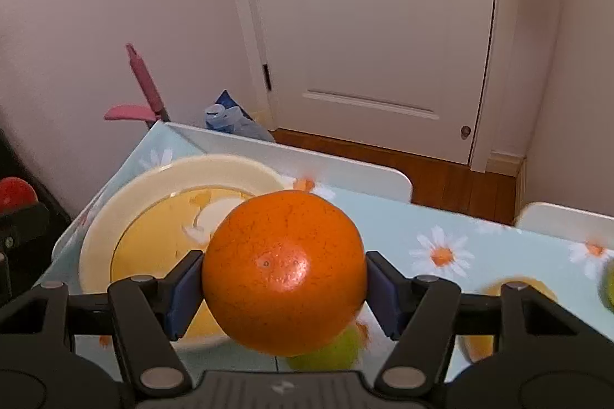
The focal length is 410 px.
Does reaching the large orange at pixel (282,266) with the camera take a longer move than reaching the green apple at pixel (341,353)?
Answer: no
If you faced the camera, which of your ears, right or left, would be farther from the cream plate at pixel (166,213)?
Answer: left
Which way, right or left, is the wrong direction to pan the camera to centre the cream plate at pixel (166,213)?
Answer: right
If a portrait-mode effect kept the foreground crisp and blurred the background, which of the green apple or the large orange at pixel (282,266) would end up blurrier?
Answer: the green apple
